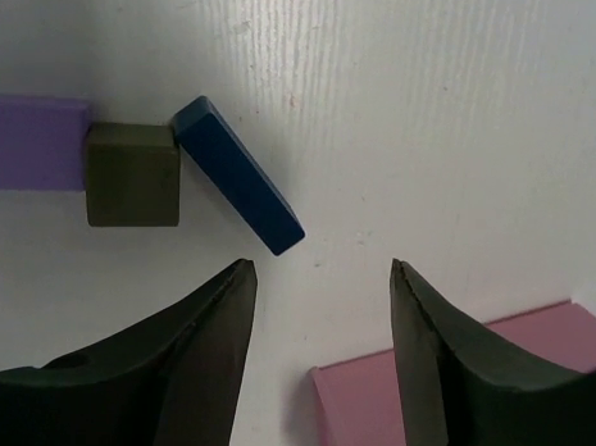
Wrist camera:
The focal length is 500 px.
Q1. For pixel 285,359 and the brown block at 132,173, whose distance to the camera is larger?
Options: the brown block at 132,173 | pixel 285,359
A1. pixel 285,359

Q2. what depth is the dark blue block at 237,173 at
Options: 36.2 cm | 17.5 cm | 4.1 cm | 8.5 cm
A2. 17.5 cm

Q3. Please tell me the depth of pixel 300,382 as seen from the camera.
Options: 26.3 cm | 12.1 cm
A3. 26.3 cm

